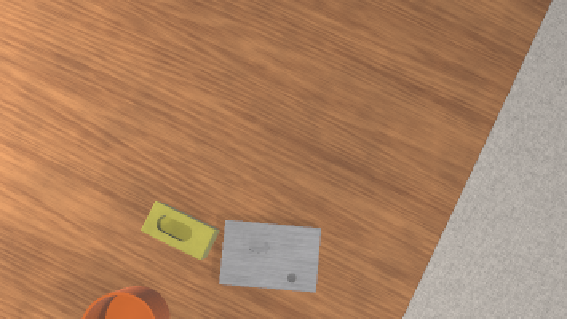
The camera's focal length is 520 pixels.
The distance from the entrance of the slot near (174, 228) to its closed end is 2.3 cm.
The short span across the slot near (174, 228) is 2.0 cm.
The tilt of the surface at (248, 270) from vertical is 90°.
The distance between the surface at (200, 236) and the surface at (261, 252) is 8.8 cm.
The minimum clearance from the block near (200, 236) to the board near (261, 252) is 0.6 cm.
